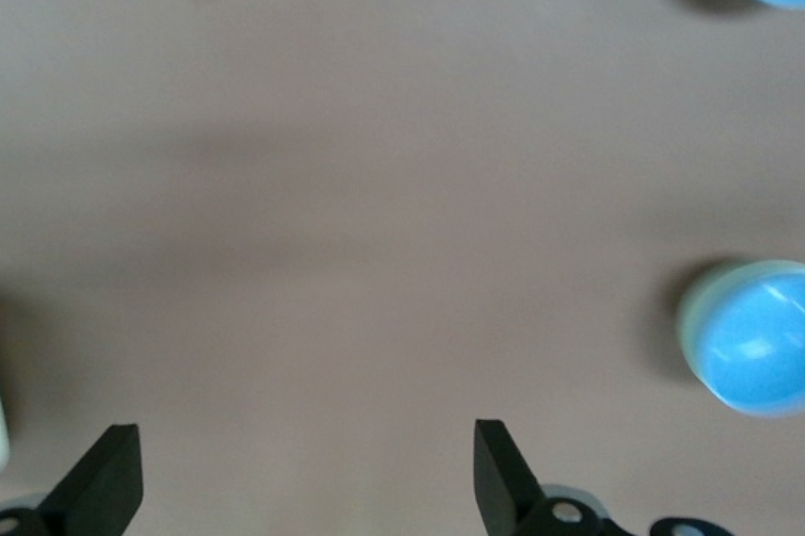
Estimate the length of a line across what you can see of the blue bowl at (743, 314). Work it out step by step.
Physical span ≈ 13.0 cm
Edge pixels: (742, 265), (742, 411)
Span in the image = 411 - 265 = 146 px
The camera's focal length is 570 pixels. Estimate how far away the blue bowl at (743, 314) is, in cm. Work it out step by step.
Distance from the camera = focal length × physical span / span in the image = 570 × 13.0 / 146 = 50.8 cm
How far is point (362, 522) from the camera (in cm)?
63.2
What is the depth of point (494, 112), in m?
0.490
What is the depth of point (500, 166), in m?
0.504
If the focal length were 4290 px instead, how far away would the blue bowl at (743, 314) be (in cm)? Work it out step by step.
Distance from the camera = focal length × physical span / span in the image = 4290 × 13.0 / 146 = 382.0 cm
